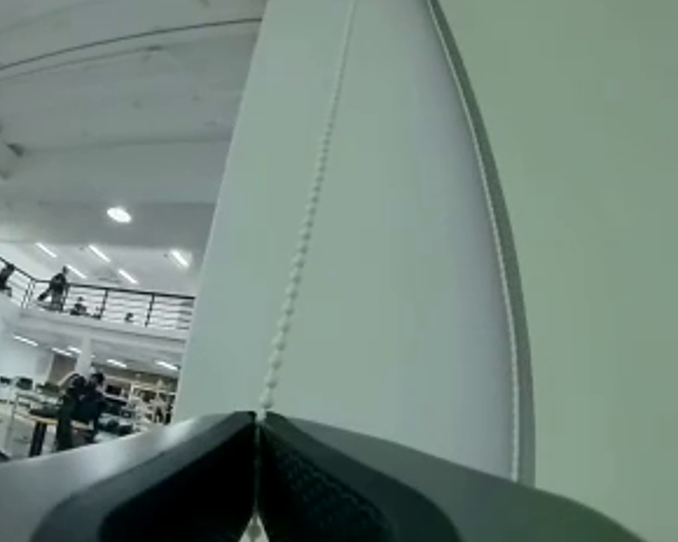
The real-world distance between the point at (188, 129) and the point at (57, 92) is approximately 65.4 centimetres.
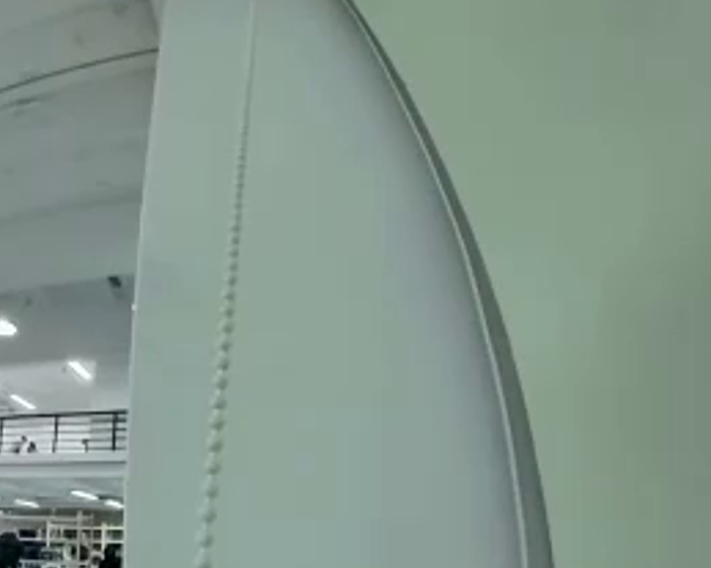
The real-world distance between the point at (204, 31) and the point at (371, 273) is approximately 36.7 centimetres.
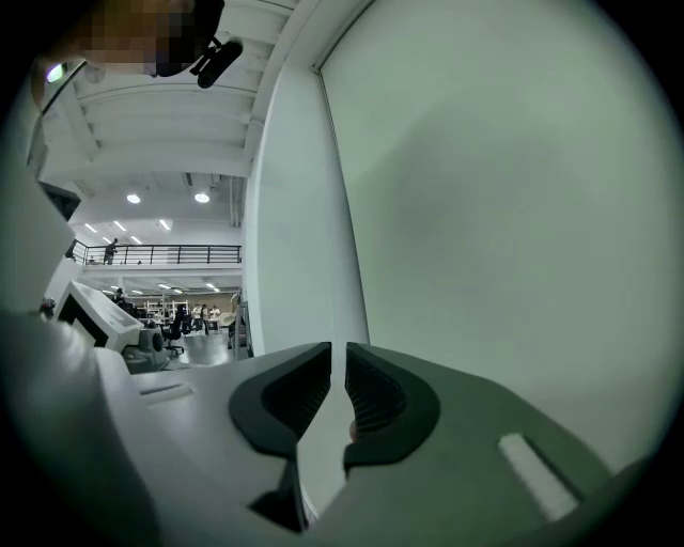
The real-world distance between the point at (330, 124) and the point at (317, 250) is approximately 50.8 centimetres.
